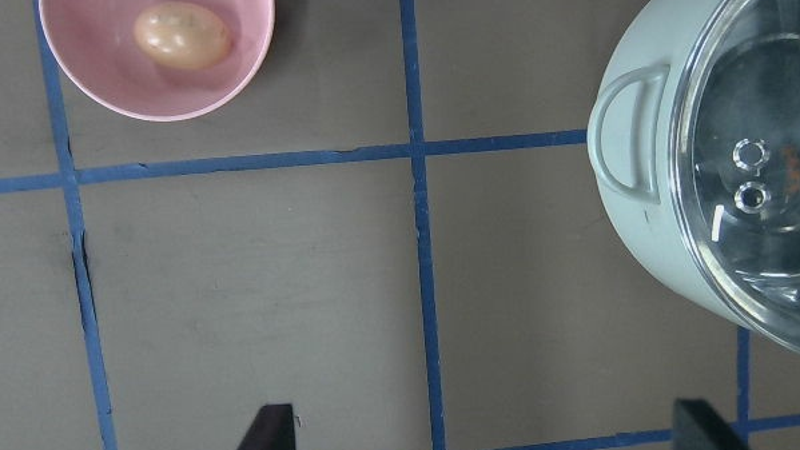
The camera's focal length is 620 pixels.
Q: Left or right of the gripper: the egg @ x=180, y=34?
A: left
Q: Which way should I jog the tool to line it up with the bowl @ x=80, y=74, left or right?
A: left
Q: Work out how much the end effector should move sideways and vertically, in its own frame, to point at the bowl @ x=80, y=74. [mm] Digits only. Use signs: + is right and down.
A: (-219, -106)
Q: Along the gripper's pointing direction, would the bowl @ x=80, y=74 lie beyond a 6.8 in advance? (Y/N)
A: Y
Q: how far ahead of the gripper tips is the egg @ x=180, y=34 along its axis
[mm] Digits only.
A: 253
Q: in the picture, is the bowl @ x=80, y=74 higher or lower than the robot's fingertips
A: higher
